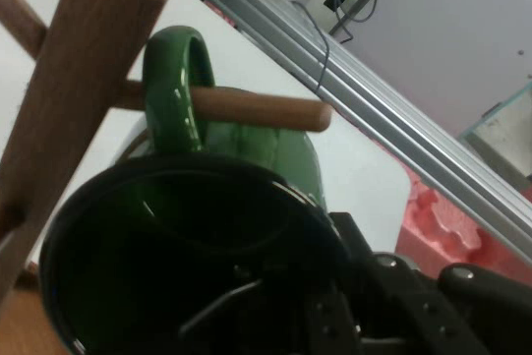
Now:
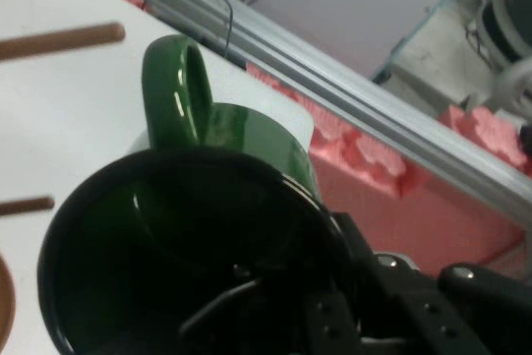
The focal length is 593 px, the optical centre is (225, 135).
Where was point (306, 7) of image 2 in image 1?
[399, 56]
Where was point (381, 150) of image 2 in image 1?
[456, 220]
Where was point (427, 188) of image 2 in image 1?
[502, 267]
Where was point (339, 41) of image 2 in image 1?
[428, 97]
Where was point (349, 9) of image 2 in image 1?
[445, 65]
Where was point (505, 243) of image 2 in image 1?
out of view
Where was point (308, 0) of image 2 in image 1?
[402, 49]
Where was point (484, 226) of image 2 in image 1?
out of view
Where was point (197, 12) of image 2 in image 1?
[291, 46]
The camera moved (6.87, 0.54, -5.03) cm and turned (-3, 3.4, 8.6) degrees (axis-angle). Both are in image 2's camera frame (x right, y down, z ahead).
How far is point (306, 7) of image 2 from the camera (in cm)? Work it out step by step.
Same point in image 1: (399, 56)
Lens distortion: small
Corrected for the turn = (399, 56) rotated by (3, -3.4, -8.6) degrees = (347, 3)
Parallax in x = 347 - 306 = 41 px
Pixels from centre = 347 - 225 = 122 px
Depth = (focal length · move right - pixels from centre · move ahead) / parallax = (593 · 6.87 - 122 · (-5.03)) / 41 = (4073.91 - (-613.66)) / 41 = 4687.57 / 41 = 114.3 cm
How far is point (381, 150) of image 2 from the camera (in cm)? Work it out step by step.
Same point in image 1: (456, 220)
Lens distortion: small
Corrected for the turn = (456, 220) rotated by (3, -3.4, -8.6) degrees = (423, 155)
Parallax in x = 423 - 381 = 42 px
Pixels from centre = 423 - 225 = 198 px
Depth = (focal length · move right - pixels from centre · move ahead) / parallax = (593 · 6.87 - 198 · (-5.03)) / 42 = (4073.91 - (-995.94)) / 42 = 5069.85 / 42 = 120.7 cm
